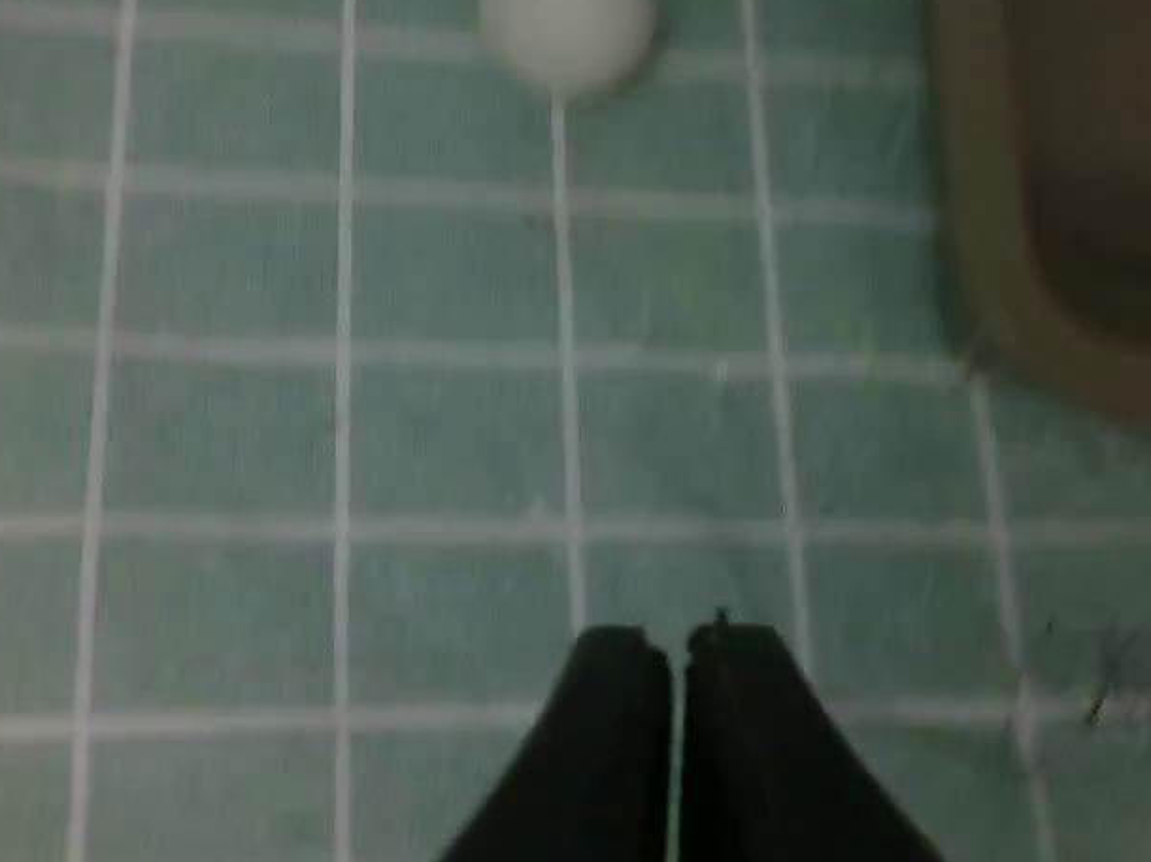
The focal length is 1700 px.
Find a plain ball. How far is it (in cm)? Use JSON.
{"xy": [567, 0], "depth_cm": 37.0}
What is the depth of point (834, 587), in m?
0.363
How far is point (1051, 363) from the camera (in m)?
0.294
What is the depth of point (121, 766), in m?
0.322
